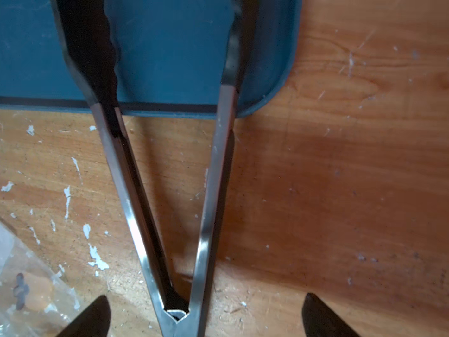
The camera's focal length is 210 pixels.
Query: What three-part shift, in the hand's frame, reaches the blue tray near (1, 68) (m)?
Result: 0.151 m to the left, then 0.089 m up, then 0.109 m forward
